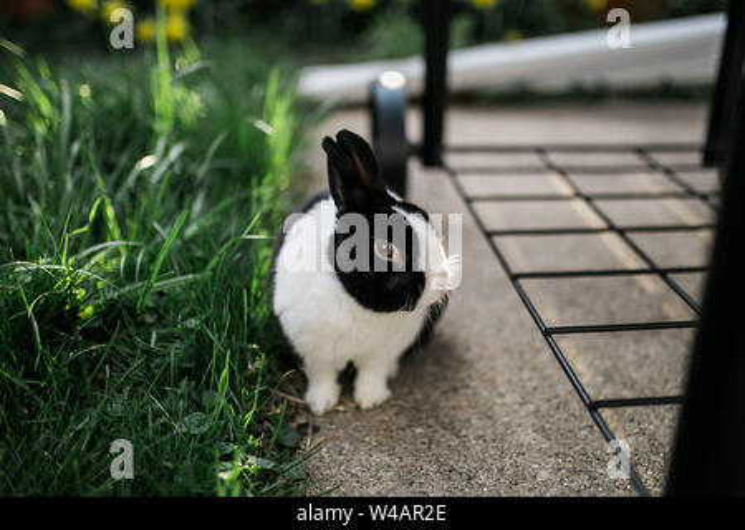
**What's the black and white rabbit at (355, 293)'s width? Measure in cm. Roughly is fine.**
15 cm

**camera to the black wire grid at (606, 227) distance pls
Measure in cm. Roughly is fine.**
118 cm

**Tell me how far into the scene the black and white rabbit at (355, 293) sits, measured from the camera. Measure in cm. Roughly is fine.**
87 cm

